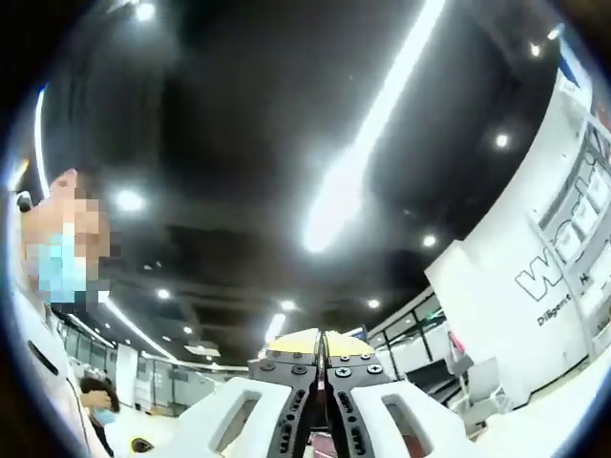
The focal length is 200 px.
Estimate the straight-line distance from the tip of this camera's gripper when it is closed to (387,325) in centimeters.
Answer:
476.3

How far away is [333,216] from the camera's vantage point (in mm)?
1616

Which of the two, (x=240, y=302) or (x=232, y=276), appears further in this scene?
(x=240, y=302)

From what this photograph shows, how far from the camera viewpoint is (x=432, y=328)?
3.034 meters

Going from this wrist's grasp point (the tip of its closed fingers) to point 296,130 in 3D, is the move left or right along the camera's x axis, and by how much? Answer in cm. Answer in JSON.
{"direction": "left", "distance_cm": 18.5}

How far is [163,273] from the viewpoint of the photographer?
7.360ft

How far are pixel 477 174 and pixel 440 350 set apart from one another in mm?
2973

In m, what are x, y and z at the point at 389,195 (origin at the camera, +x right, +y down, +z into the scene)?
(0.801, -0.488, 2.114)

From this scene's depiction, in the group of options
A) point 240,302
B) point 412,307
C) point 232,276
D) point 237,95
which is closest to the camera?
point 237,95

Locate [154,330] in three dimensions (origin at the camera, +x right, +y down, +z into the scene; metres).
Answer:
(-3.907, 2.202, 3.288)

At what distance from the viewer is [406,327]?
365.8cm

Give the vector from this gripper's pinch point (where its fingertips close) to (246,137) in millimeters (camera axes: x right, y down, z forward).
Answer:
(-600, -904, 1343)

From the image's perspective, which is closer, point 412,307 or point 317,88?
point 317,88

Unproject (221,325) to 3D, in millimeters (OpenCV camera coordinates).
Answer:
(-1832, 1662, 3296)

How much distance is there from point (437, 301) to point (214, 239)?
3705mm

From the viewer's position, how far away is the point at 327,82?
4.279 ft

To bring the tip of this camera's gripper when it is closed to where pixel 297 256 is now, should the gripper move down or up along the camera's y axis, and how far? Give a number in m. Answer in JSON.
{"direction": "down", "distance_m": 0.155}

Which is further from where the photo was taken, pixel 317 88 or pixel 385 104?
pixel 317 88

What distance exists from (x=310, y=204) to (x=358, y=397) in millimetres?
1964

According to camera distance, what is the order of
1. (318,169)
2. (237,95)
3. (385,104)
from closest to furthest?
(385,104) < (237,95) < (318,169)

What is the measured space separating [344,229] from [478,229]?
194.6 cm

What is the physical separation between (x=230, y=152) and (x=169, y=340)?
16.103ft

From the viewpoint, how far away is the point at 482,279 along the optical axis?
6.114 feet

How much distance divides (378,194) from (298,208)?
88.0 centimetres

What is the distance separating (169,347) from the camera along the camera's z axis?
3885 mm

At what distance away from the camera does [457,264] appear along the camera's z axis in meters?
2.198

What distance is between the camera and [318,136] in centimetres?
160.2
